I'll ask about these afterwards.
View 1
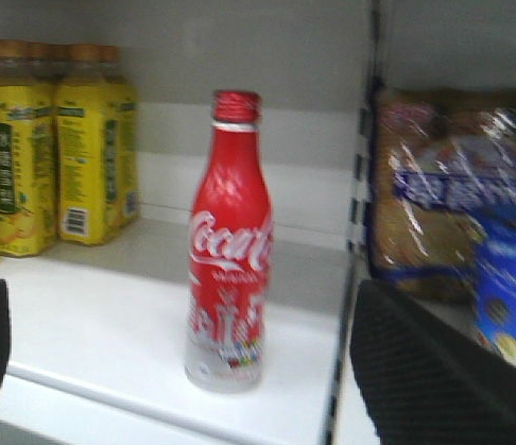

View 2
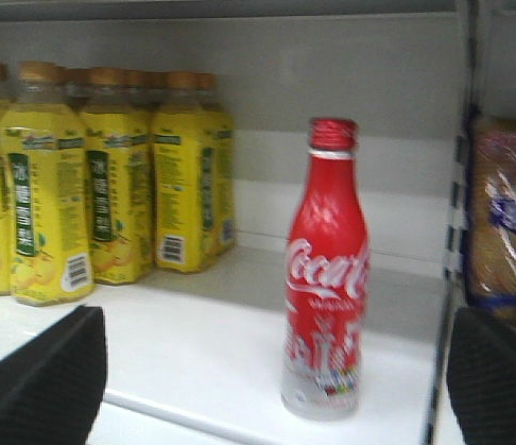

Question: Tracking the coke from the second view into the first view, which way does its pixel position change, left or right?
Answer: Left

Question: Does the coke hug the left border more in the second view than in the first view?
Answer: No

